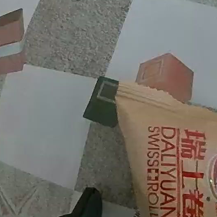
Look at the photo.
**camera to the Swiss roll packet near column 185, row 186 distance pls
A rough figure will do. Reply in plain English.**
I'd estimate 8 centimetres.

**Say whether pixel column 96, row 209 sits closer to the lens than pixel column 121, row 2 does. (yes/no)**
Yes.

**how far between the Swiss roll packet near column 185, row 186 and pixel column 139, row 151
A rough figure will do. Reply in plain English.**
roughly 2 centimetres

